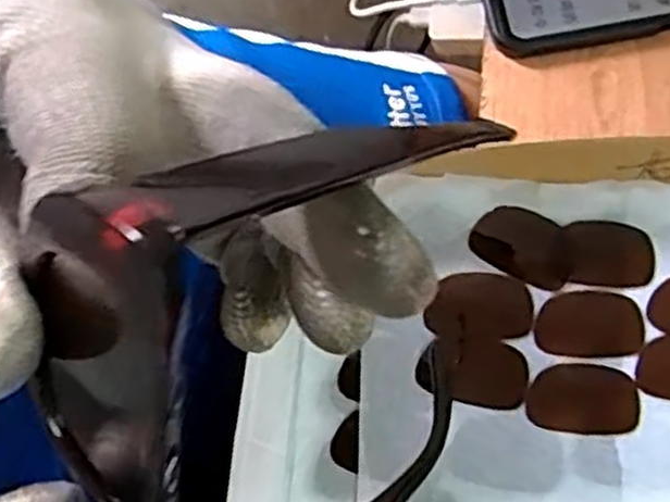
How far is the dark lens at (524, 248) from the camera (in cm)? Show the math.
Opposite edges: (472, 227), (568, 278)
Real span ≈ 5.2 cm
Apparent span = √((568 - 472)² + (278 - 227)²) = 109 px
Focal length ≈ 850 px
Depth = focal length × real span / apparent span = 850 × 5.2 / 109 = 40.6 cm
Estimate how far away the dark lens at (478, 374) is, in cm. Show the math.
Opposite edges: (417, 364), (528, 381)
Real span ≈ 5.2 cm
Apparent span = √((528 - 417)² + (381 - 364)²) = 112 px
Depth = focal length × real span / apparent span = 850 × 5.2 / 112 = 39.5 cm
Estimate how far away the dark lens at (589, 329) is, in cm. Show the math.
Opposite edges: (534, 327), (645, 328)
Real span ≈ 5.2 cm
Apparent span = √((645 - 534)² + (328 - 327)²) = 111 px
Depth = focal length × real span / apparent span = 850 × 5.2 / 111 = 39.8 cm
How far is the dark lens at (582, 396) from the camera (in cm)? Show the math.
Opposite edges: (525, 399), (639, 403)
Real span ≈ 5.2 cm
Apparent span = √((639 - 525)² + (403 - 399)²) = 114 px
Depth = focal length × real span / apparent span = 850 × 5.2 / 114 = 38.8 cm
